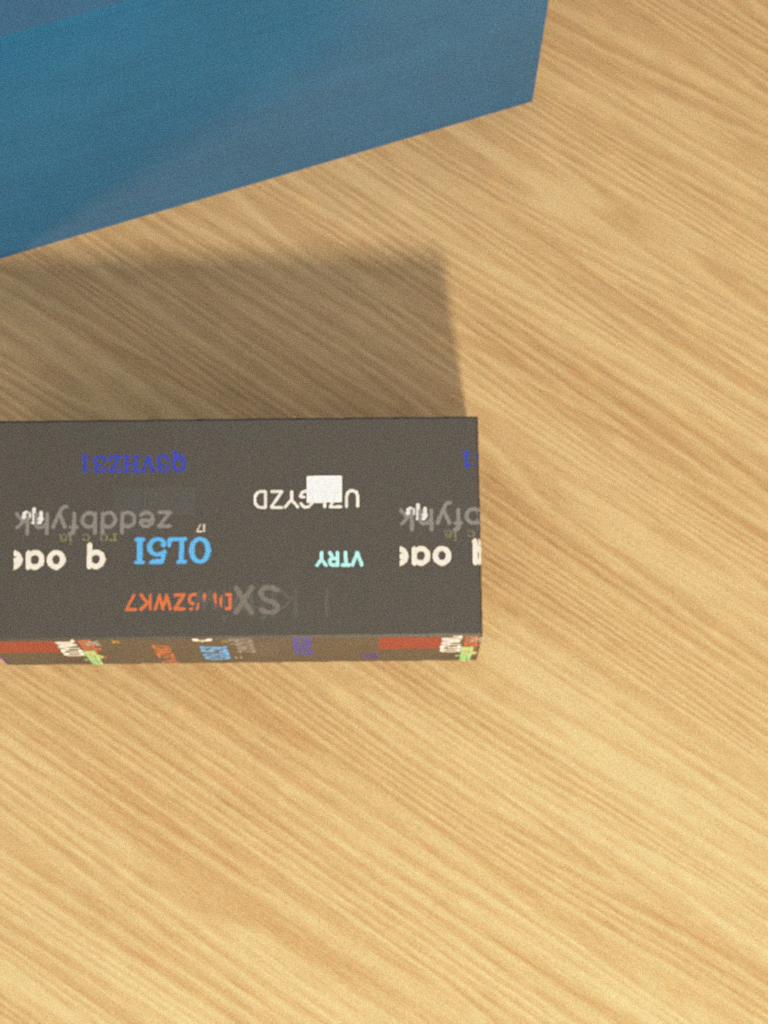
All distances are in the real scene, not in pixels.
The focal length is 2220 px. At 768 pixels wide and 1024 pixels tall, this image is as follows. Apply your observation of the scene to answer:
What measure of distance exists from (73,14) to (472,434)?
201 mm

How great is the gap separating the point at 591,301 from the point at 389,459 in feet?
0.387

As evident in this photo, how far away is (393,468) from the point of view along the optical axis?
0.769 meters

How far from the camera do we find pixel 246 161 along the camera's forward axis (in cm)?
82.5

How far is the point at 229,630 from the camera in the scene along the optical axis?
0.755 metres

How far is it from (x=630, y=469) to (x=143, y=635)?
0.194m

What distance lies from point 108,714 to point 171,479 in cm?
9.3

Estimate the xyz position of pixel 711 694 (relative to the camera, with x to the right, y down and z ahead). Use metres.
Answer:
(0.118, 0.066, 0.801)

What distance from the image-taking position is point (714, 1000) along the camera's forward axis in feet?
2.543

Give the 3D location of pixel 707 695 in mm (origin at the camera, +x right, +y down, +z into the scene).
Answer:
(117, 66, 801)

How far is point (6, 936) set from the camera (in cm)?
78.0

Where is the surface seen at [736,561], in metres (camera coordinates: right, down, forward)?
(0.129, 0.018, 0.812)

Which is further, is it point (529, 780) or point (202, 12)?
point (529, 780)

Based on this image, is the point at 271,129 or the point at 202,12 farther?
the point at 271,129

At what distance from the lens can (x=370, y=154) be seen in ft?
2.789

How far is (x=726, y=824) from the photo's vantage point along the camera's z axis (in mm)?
790

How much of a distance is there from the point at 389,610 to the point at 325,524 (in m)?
0.037

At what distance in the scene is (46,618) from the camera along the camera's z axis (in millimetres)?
756

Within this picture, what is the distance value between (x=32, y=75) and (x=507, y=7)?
0.170 metres

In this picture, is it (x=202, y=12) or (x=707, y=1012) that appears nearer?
(x=202, y=12)

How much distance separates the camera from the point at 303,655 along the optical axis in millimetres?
789
